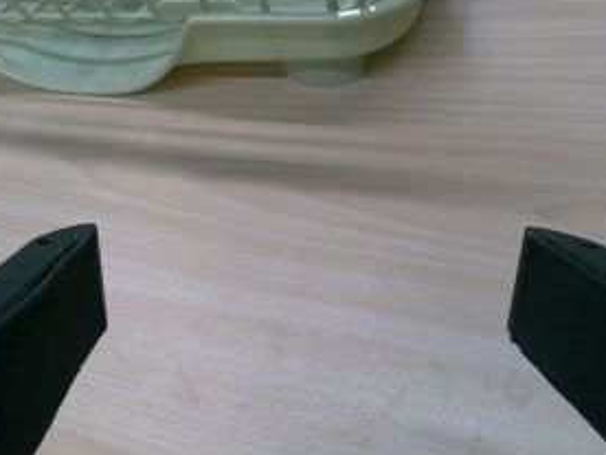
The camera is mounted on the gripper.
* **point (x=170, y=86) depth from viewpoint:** 0.272m
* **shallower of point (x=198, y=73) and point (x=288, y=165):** Point (x=288, y=165)
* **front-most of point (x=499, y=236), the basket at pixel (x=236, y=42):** Point (x=499, y=236)
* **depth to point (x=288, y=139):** 0.232m
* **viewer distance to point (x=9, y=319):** 0.062m
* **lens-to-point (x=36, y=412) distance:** 0.069m
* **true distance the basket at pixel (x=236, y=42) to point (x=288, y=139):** 0.054m
